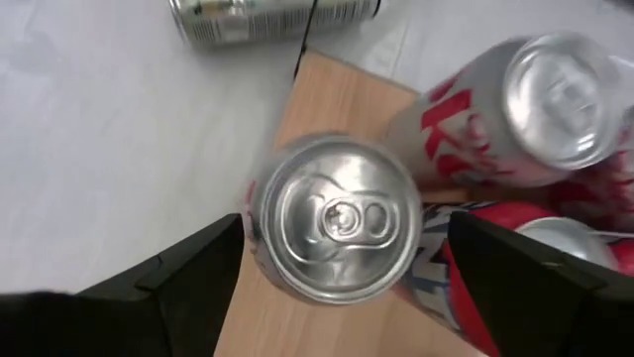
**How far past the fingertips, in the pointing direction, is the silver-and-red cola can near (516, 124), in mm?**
The forward offset of the silver-and-red cola can near (516, 124) from the gripper's fingertips along the gripper's axis is 28 mm.

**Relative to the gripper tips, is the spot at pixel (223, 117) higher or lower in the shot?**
The spot at pixel (223, 117) is higher in the shot.

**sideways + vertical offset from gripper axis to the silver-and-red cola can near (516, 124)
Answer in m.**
The in-plane displacement from the gripper axis to the silver-and-red cola can near (516, 124) amounts to 0.07 m right and 0.03 m up.

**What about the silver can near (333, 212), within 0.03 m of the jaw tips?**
Yes.

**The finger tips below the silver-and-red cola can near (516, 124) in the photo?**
Yes.

